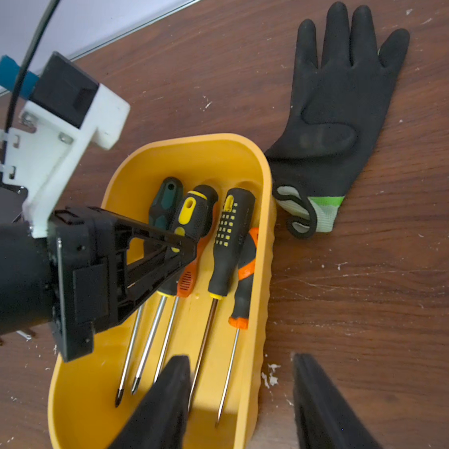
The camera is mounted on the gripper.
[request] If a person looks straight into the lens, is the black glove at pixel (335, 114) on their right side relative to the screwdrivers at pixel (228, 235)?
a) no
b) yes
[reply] a) no
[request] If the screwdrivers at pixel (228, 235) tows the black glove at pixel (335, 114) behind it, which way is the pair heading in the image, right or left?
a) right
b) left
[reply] b) left
